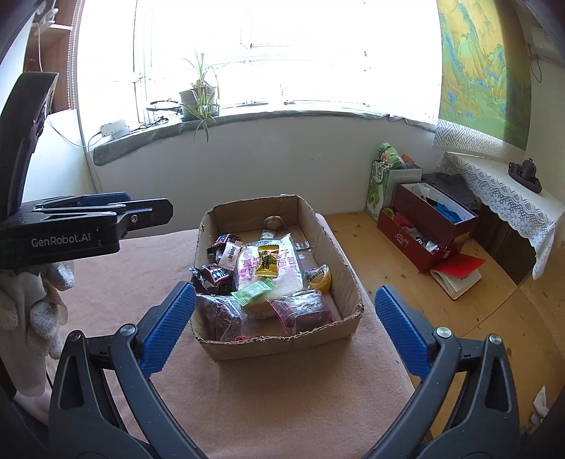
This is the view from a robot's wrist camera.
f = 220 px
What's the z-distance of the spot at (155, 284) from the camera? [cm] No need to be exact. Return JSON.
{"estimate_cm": 30}

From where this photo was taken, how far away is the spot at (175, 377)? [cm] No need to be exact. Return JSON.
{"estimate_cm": 17}

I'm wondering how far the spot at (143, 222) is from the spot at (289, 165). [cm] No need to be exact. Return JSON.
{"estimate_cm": 71}

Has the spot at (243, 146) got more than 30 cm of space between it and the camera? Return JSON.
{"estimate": true}

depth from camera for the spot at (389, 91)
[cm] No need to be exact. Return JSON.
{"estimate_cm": 135}

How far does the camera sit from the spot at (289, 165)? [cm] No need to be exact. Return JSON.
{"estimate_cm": 79}

